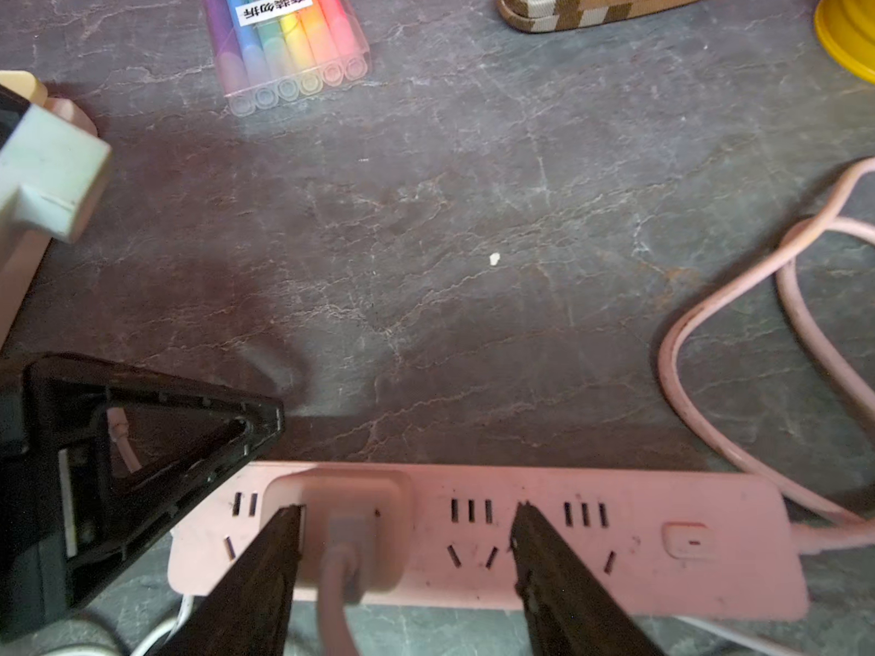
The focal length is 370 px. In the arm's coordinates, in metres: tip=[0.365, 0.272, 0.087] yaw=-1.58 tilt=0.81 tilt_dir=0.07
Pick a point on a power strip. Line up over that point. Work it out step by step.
Power strip: pixel (682, 540)
Spot straight below the gripper: (413, 509)
Offset right in the picture ≈ 0.098 m
Offset up in the picture ≈ -0.008 m
Picture right, in the arm's axes = (cos(yaw), sin(yaw)) = (cos(-1.58), sin(-1.58)) = (-0.009, -1.000)
Picture up, in the arm's axes = (-sin(yaw), cos(yaw)) = (1.000, -0.009)
Move = offset right × picture right + offset up × picture up = 0.098 × (-0.009, -1.000) + (-0.008) × (1.000, -0.009) = (-0.009, -0.098) m
Target = tip + move = (0.365, 0.272) + (-0.009, -0.098) = (0.356, 0.174) m
Length of the move = √((-0.009)² + (-0.098)²) = 0.098 m
Lined up to begin with (within 0.02 m)? 0.098 ≥ 0.02, so no
